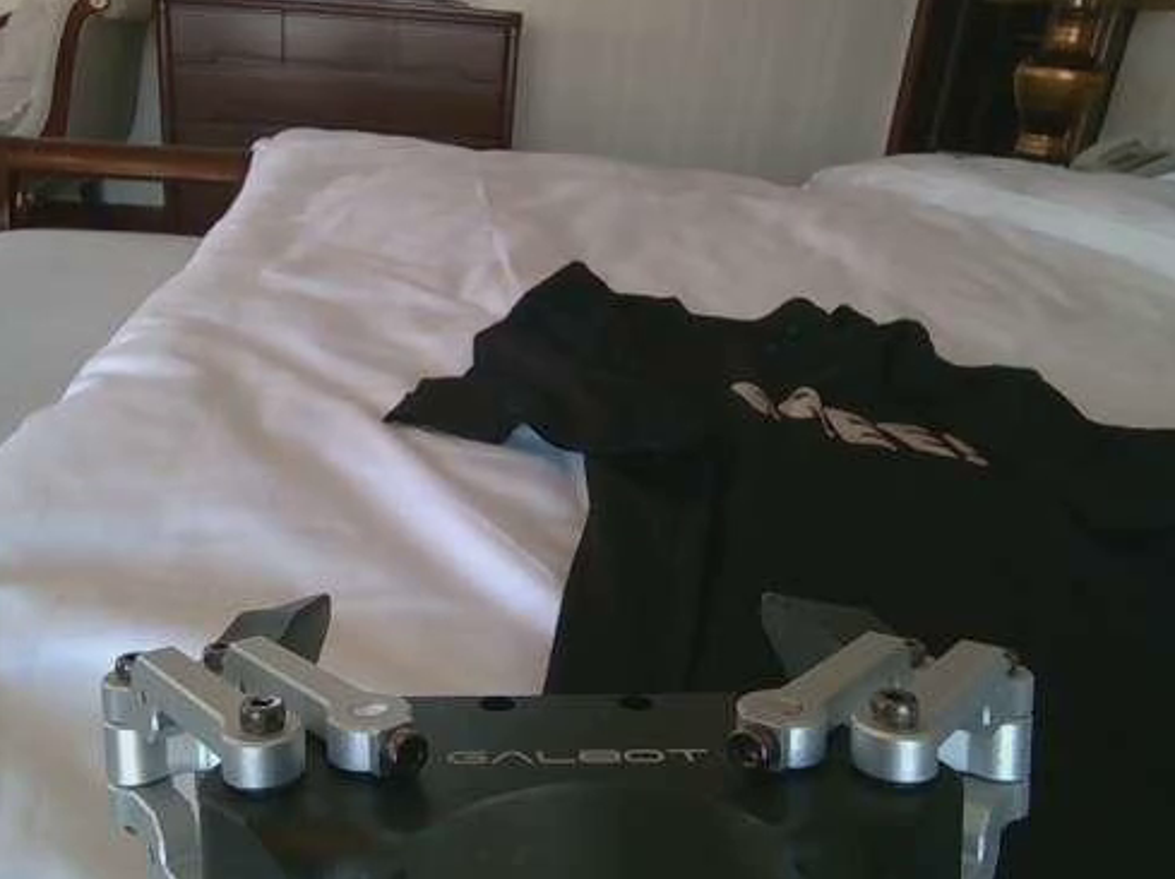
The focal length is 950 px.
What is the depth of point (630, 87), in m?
3.566
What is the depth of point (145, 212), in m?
3.270
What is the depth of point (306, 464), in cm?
46.9
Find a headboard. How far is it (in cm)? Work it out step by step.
Position in the image: (260, 61)
Edge pixels: (162, 68), (515, 68)
Apparent size = 515 − 162 = 353 px
Real size ≈ 111.3 cm
Distance = focal length × real size ÷ apparent size = 950 × 111.3 ÷ 353 = 299.5 cm
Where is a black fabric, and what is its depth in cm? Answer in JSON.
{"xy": [998, 517], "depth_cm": 48.4}
